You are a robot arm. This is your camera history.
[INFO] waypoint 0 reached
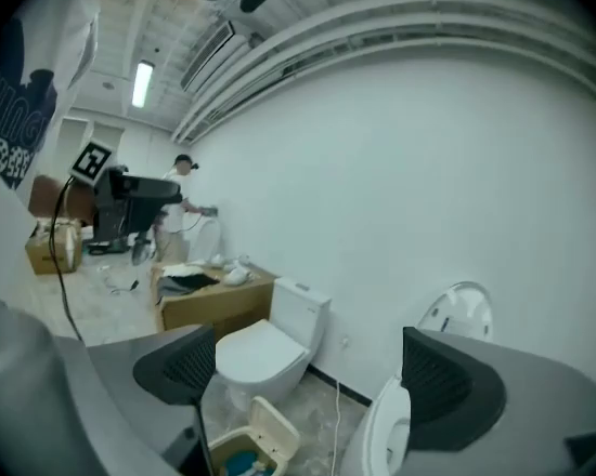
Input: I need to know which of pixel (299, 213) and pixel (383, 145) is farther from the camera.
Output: Pixel (299, 213)
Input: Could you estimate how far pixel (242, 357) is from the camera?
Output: Roughly 63.4 centimetres
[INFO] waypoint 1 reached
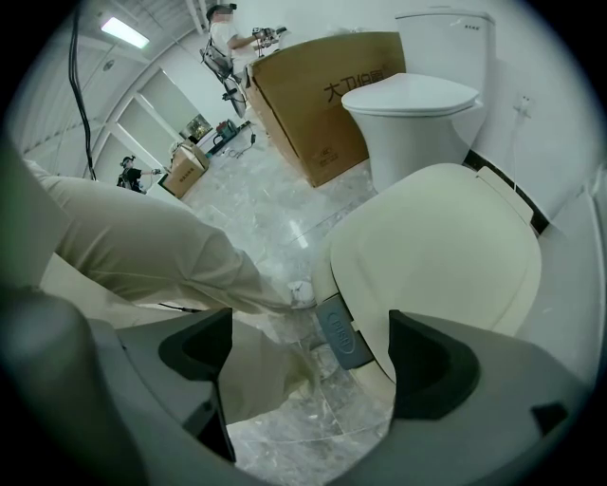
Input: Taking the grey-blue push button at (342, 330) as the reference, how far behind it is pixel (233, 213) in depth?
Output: Roughly 89.1 centimetres
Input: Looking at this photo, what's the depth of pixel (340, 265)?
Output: Roughly 13.9 centimetres
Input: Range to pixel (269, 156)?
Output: Roughly 121.9 centimetres
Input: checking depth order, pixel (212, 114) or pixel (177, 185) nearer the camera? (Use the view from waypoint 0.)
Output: Pixel (177, 185)
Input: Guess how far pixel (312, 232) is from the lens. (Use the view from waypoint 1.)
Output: Roughly 65.2 centimetres
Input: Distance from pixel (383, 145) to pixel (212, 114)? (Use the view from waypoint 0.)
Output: Roughly 253.0 centimetres
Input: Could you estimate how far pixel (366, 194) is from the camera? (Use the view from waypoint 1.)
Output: Roughly 62.8 centimetres
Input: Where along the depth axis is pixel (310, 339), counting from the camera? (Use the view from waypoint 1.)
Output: Roughly 45.6 centimetres
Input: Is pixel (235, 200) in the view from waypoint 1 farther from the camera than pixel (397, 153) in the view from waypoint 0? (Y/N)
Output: Y
